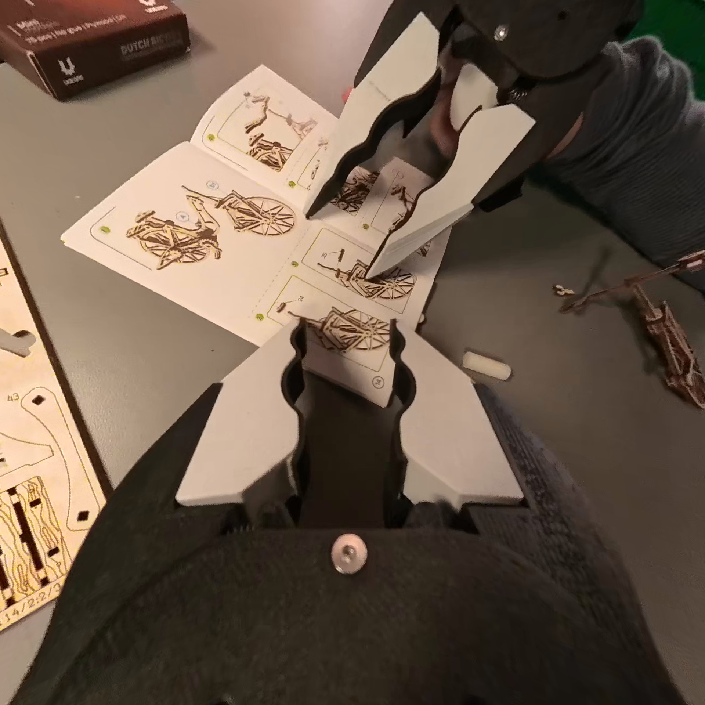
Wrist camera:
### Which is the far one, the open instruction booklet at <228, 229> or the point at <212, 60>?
the point at <212, 60>

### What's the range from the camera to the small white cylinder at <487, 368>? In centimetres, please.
approximately 17.1 cm

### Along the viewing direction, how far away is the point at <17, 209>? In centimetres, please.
approximately 13.5 cm

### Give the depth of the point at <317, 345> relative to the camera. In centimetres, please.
approximately 15.5 cm

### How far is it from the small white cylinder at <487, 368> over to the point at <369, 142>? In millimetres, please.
approximately 138 mm

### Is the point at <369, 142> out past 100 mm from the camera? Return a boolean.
true

